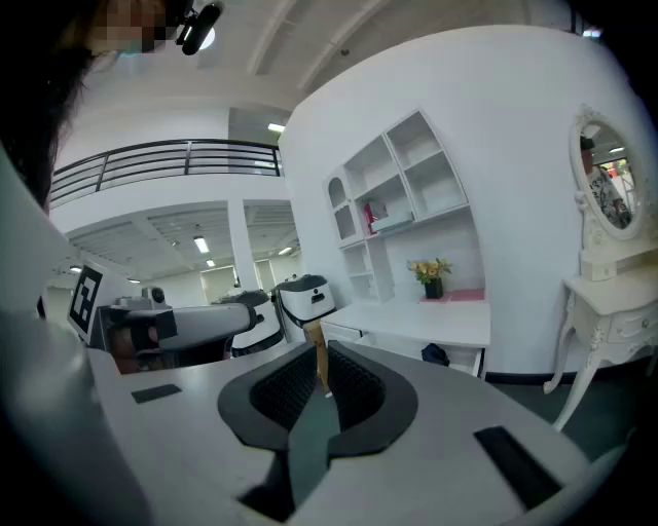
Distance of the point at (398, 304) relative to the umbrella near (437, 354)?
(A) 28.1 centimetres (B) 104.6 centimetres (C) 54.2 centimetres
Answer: (C) 54.2 centimetres
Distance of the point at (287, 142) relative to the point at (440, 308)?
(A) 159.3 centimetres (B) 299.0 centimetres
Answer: (B) 299.0 centimetres
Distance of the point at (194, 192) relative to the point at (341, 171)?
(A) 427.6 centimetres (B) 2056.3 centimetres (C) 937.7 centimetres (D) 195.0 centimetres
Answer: (D) 195.0 centimetres
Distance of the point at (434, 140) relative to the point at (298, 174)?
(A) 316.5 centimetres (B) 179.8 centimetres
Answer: (B) 179.8 centimetres
